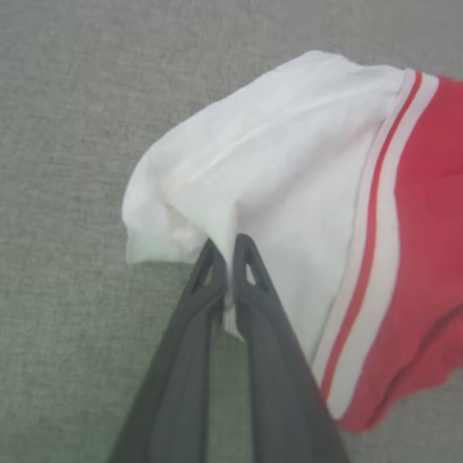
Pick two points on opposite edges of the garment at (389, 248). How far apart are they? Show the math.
Actual size ~ 15.9 cm
Edge pixels: (363, 430), (416, 71)
Size in the image = sqrt((416 - 363)**2 + (430 - 71)**2) = 363 px
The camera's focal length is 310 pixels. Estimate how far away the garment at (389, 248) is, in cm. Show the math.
Distance from the camera = focal length * actual size / size in the image = 310 * 15.9 / 363 = 13.6 cm
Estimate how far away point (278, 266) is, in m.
0.122
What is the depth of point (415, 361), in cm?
11.4
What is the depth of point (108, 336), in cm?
11.3
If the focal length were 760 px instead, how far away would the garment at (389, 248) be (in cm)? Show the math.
Distance from the camera = focal length * actual size / size in the image = 760 * 15.9 / 363 = 33.3 cm
